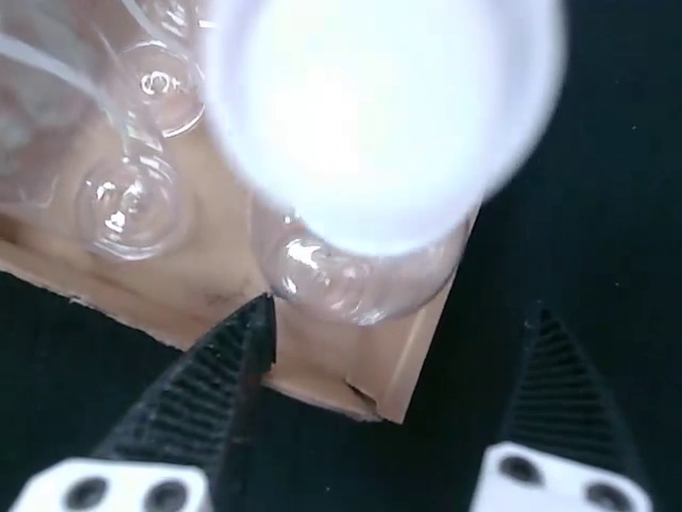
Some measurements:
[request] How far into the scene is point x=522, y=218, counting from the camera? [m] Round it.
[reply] 0.18 metres
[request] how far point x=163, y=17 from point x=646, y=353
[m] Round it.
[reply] 0.21 metres
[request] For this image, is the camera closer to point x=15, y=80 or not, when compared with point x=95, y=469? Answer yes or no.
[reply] no
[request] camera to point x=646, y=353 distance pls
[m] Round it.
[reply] 0.17 metres
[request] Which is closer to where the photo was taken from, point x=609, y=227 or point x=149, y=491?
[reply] point x=149, y=491
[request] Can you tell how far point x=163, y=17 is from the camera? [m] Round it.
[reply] 0.18 metres
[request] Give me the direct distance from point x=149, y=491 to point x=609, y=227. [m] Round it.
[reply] 0.17 metres
